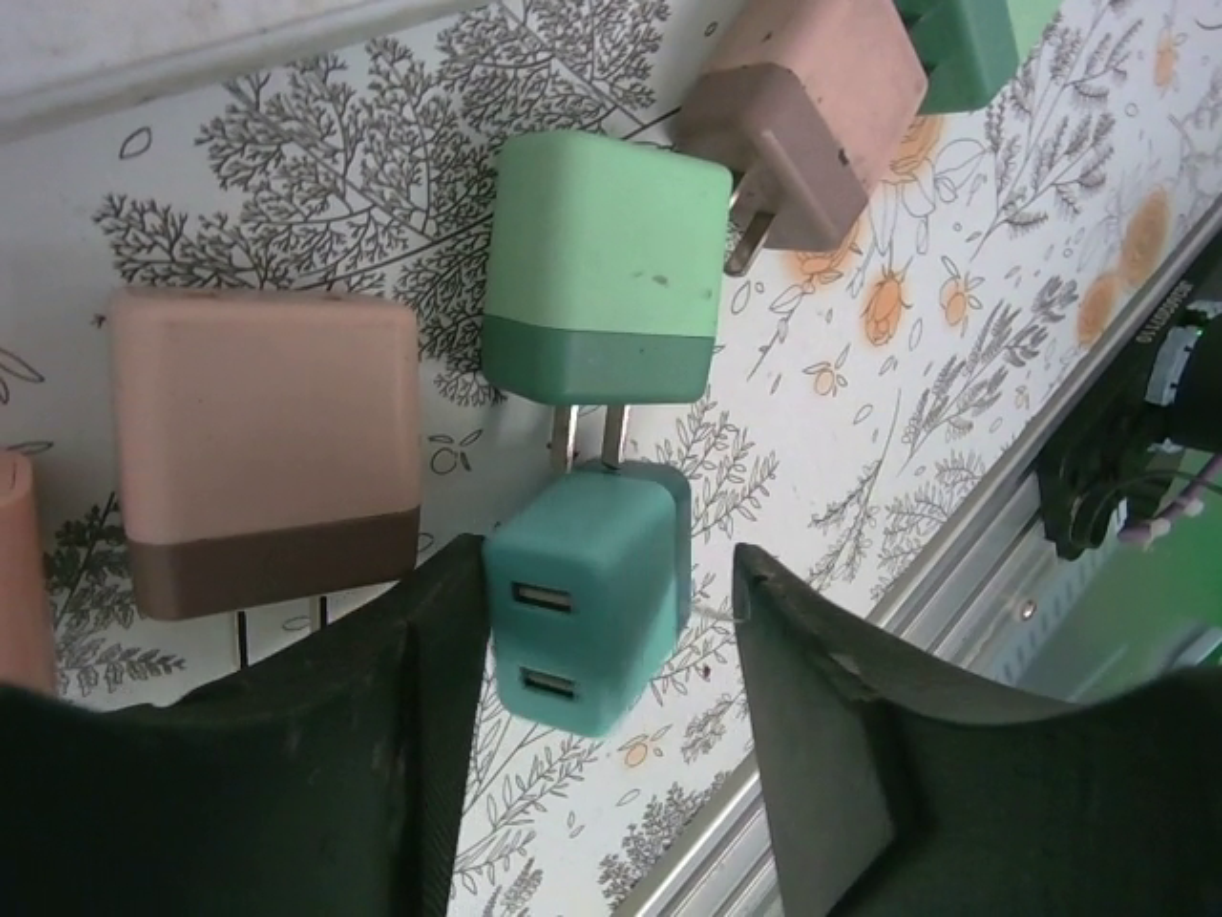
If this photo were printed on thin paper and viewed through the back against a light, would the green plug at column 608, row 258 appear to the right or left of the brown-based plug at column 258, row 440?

left

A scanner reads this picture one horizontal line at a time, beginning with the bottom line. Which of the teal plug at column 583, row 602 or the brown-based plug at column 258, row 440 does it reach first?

the teal plug

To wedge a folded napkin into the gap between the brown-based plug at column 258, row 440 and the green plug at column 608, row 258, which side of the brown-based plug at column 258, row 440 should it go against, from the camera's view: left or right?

right

